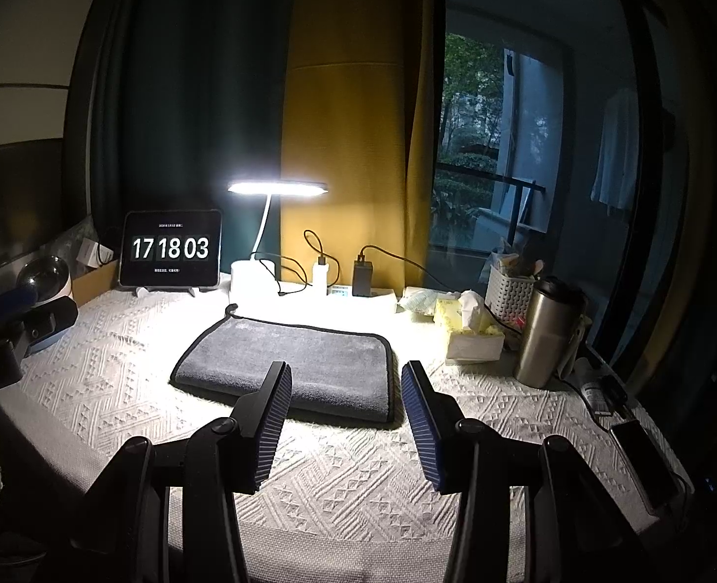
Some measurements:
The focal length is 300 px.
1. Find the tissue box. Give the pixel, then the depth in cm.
(473, 330), 42.8 centimeters
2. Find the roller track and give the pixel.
not found
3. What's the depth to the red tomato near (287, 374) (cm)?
not in this picture
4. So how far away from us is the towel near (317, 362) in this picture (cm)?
roughly 43.7 centimeters
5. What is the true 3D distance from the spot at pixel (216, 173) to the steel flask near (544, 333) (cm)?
roughly 71.3 centimeters
